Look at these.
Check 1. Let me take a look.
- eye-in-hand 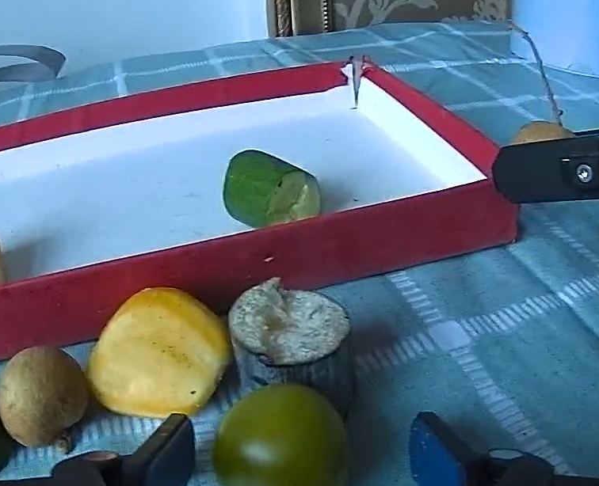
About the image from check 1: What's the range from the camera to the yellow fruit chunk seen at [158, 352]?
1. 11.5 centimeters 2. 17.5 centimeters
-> 2. 17.5 centimeters
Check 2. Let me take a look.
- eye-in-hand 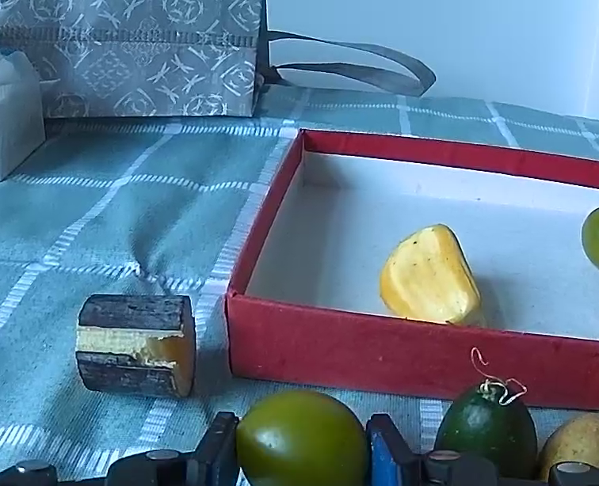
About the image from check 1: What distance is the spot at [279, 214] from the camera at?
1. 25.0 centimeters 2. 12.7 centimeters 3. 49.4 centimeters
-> 1. 25.0 centimeters
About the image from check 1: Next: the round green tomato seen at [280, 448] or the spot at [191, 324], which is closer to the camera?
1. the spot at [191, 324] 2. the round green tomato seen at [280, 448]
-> 2. the round green tomato seen at [280, 448]
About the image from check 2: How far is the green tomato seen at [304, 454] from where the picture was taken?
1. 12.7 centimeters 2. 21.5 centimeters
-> 1. 12.7 centimeters
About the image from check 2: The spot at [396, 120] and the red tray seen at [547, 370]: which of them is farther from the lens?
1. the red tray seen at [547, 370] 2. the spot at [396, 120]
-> 2. the spot at [396, 120]
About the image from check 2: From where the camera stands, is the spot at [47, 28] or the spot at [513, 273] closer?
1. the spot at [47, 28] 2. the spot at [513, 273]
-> 2. the spot at [513, 273]
